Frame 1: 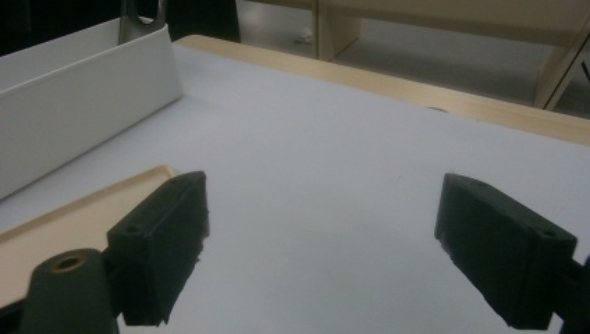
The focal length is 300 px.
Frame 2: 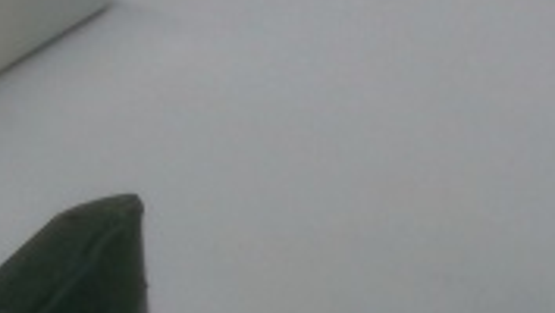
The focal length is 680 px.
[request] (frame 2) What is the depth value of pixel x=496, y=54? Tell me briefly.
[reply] Close to 35.2 cm.
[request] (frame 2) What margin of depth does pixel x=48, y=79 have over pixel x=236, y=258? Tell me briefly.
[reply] Roughly 12.9 cm farther from the camera.
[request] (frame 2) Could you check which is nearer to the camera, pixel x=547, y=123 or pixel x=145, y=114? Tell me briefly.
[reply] The closer one is pixel x=547, y=123.
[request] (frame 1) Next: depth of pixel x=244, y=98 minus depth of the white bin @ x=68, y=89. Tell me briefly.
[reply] About 11.1 cm.
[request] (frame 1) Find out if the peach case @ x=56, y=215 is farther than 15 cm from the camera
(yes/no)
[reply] yes
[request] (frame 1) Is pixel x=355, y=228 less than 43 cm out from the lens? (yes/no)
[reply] yes
